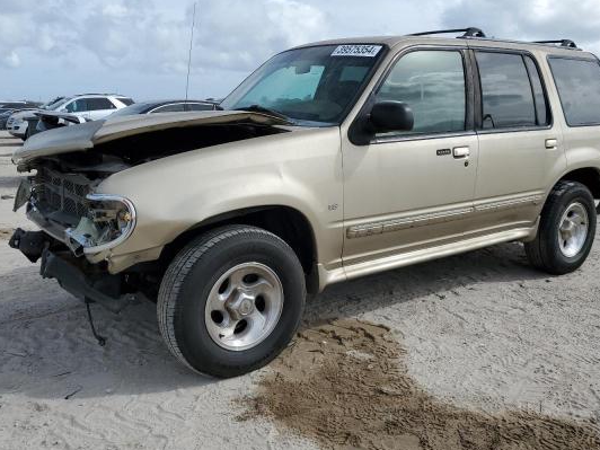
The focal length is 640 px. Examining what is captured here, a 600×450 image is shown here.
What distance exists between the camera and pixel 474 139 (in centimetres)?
474

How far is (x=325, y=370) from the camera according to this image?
153 inches

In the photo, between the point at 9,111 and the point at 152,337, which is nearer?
the point at 152,337

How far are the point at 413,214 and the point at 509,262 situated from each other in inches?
88.8

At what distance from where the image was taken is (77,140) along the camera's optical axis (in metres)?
3.63

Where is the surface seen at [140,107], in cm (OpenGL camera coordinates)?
(-256, 188, -1028)

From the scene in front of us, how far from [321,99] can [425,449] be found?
92.9 inches

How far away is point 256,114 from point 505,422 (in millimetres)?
2199

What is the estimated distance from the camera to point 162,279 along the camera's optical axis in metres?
3.59

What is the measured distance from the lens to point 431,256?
4684 mm

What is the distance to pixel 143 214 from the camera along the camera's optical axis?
331cm

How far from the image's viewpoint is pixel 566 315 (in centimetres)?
482

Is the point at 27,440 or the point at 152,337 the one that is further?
the point at 152,337

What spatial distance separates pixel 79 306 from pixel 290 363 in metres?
1.88

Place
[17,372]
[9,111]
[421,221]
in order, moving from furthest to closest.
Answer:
1. [9,111]
2. [421,221]
3. [17,372]

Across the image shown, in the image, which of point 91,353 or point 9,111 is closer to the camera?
point 91,353

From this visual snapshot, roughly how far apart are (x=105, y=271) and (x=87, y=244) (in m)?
0.29

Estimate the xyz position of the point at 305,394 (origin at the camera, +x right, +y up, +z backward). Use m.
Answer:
(0.03, -0.93, -3.57)

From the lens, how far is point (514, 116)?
513 cm

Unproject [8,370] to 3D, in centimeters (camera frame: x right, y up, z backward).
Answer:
(-174, -87, -385)

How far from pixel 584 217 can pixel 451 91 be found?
6.99 ft

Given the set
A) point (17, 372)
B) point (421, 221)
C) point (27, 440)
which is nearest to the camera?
point (27, 440)

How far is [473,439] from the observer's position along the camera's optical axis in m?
3.11
